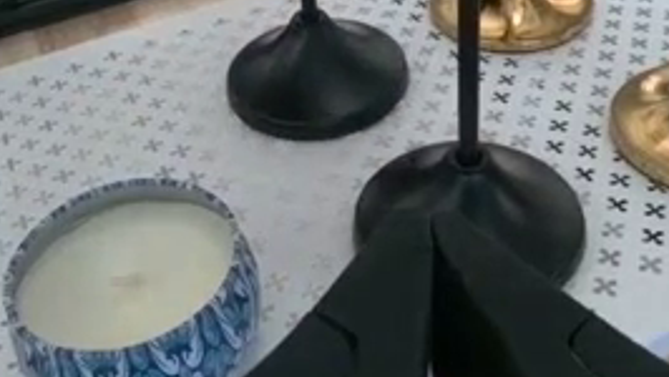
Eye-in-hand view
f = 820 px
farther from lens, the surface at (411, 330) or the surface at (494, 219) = surface at (494, 219)
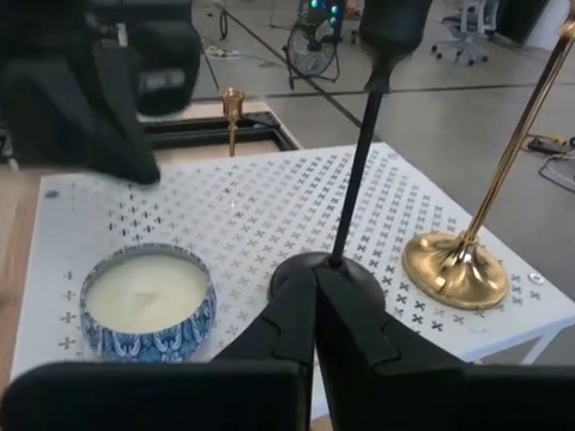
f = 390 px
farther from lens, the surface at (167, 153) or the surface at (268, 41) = surface at (268, 41)
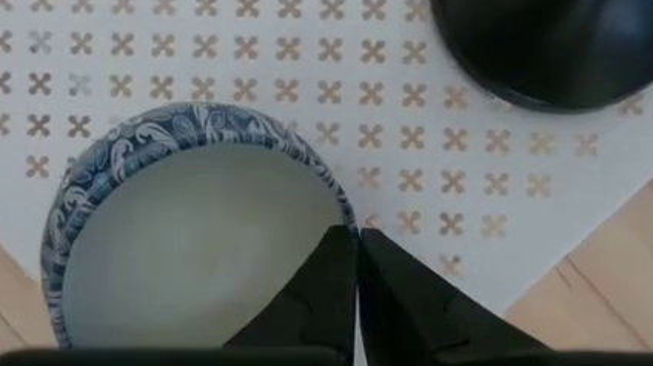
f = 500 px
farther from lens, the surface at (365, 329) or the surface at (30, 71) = surface at (30, 71)
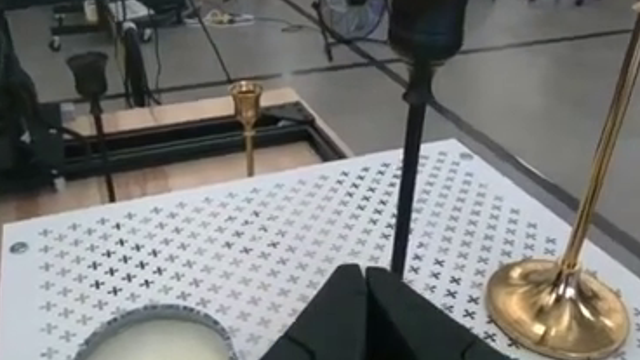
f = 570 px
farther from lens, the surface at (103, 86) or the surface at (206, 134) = surface at (206, 134)
